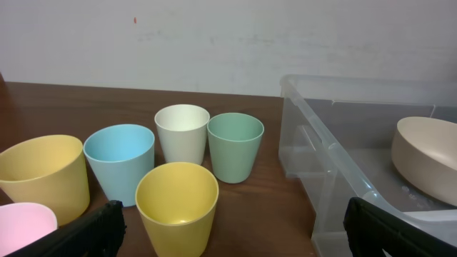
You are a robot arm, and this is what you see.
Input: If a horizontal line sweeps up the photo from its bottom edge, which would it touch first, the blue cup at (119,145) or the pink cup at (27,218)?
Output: the pink cup
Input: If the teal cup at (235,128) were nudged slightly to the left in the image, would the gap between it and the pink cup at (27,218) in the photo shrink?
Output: yes
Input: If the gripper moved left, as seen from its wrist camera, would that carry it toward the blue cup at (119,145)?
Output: yes
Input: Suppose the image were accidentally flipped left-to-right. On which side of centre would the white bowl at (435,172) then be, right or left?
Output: left
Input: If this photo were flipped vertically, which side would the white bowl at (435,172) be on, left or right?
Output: right
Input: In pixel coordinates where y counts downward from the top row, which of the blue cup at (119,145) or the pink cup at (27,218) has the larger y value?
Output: the pink cup
